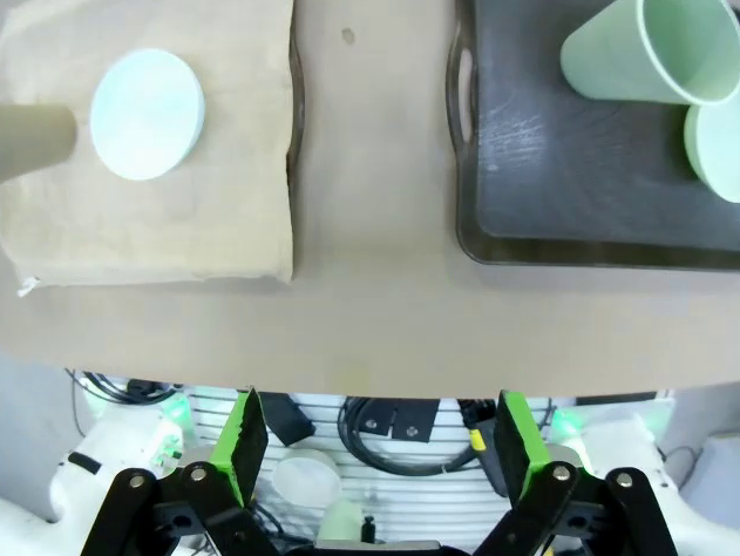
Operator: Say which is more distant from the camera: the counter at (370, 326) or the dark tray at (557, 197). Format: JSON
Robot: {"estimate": "counter"}
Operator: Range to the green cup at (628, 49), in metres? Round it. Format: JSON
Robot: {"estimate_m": 0.19}
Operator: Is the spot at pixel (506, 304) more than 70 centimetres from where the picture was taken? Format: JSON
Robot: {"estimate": false}
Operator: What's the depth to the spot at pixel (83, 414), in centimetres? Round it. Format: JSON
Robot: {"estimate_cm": 169}
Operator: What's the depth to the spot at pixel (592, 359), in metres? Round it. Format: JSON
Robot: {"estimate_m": 0.42}
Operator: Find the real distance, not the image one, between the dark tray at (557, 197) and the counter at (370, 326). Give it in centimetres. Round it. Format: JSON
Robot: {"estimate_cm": 22}
